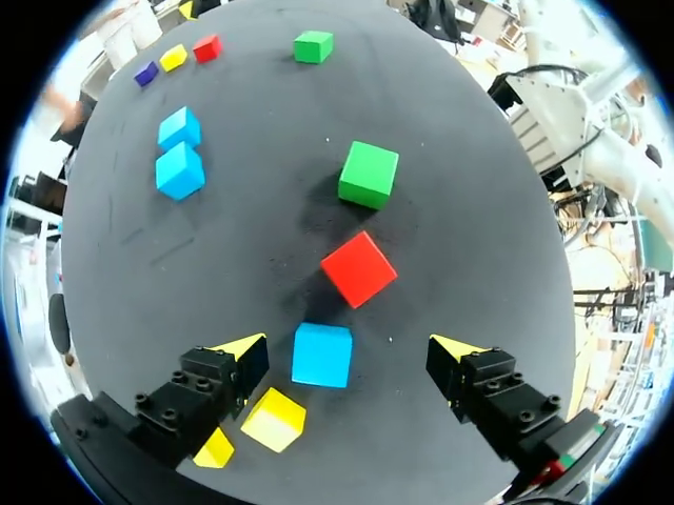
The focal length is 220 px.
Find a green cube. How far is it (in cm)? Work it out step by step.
Position in the image: (369, 173)
Endpoints: (343, 168), (393, 182)
Size in pixels = sqrt((393 - 343)^2 + (182 - 168)^2) = 52 px
Physical size: about 3.0 cm
Depth = focal length * physical size / size in pixels = 220 * 3.0 / 52 = 12.7 cm
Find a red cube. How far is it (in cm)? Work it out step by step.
Position in the image: (359, 268)
Endpoints: (341, 246), (376, 293)
Size in pixels = sqrt((376 - 341)^2 + (293 - 246)^2) = 59 px
Physical size: about 3.0 cm
Depth = focal length * physical size / size in pixels = 220 * 3.0 / 59 = 11.2 cm
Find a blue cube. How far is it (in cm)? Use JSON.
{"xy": [321, 355], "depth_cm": 10.7}
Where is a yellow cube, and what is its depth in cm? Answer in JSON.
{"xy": [275, 423], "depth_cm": 10.0}
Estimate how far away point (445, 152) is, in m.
0.157
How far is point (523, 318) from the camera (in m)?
0.145
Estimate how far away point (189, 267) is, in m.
0.134
